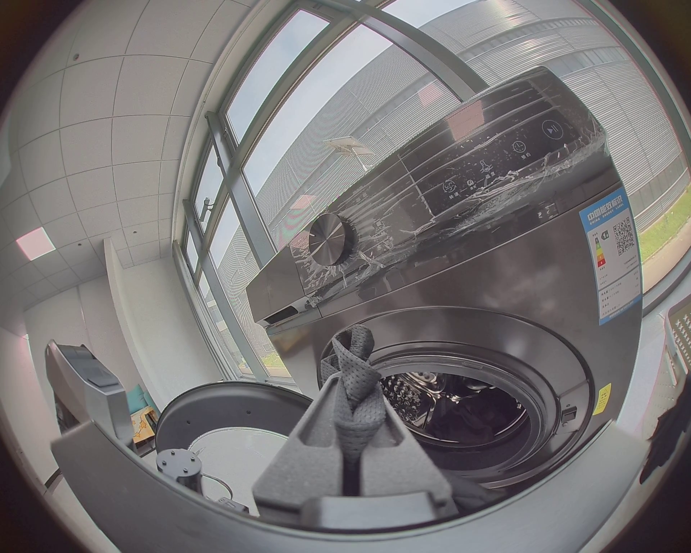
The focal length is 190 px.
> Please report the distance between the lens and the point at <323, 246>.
20.9 centimeters
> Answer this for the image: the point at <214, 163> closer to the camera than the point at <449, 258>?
no
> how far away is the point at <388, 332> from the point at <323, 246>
12.9 centimeters
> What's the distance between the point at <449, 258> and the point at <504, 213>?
5.9 centimeters
